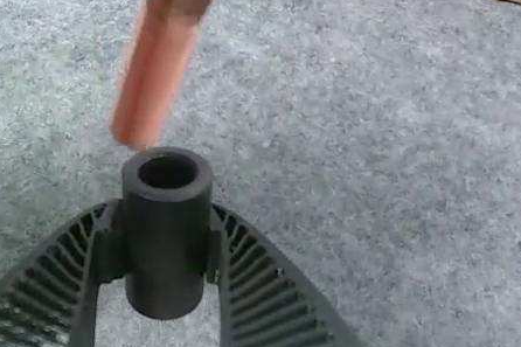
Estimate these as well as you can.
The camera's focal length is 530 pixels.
Let me know the length of the sleeve. Use millimetres. No need to be exact. Number only.
40
Grasp planning: width of the sleeve? Use millimetres. No need to be exact. Number only.
19
